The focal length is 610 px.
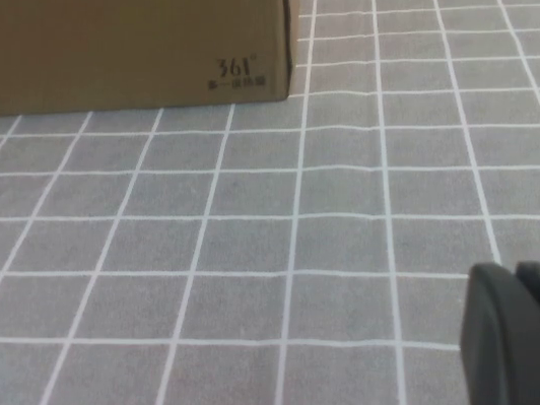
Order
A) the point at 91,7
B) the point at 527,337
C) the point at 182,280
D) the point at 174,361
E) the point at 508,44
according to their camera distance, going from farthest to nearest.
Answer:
the point at 508,44 → the point at 91,7 → the point at 182,280 → the point at 174,361 → the point at 527,337

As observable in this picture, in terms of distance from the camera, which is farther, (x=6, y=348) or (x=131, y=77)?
(x=131, y=77)

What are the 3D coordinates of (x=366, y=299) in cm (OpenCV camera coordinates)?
(4.4, 4.4, 27.7)

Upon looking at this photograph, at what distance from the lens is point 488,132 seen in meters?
0.361

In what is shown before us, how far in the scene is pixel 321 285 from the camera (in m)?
0.286

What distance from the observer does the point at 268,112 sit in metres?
0.398

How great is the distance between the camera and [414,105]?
0.388 metres

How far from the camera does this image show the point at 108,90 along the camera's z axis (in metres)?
0.403

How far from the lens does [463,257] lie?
0.291 metres

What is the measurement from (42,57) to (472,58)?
28.7cm

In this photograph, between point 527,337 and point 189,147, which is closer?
point 527,337

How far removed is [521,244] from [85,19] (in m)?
0.274

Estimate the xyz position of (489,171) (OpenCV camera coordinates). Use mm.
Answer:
(120, -17, 335)

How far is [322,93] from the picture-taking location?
1.338 ft

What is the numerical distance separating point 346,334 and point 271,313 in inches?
1.39

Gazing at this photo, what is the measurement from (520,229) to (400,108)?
12.0cm

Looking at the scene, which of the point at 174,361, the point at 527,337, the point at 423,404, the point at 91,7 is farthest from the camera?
the point at 91,7

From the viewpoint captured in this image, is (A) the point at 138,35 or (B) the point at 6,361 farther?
(A) the point at 138,35

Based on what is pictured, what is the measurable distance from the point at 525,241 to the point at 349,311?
0.095m

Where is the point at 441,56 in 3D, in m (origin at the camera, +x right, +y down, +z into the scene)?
(0.120, -0.103, 0.430)

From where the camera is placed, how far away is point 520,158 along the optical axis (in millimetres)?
342

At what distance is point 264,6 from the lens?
1.170 ft
